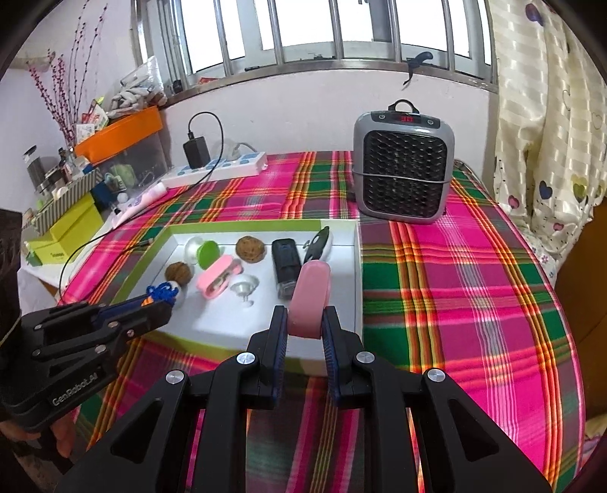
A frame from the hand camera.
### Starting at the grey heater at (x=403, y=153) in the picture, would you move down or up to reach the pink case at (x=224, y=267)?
Down

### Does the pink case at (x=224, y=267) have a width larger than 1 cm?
Yes

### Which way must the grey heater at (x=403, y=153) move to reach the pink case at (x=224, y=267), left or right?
Left

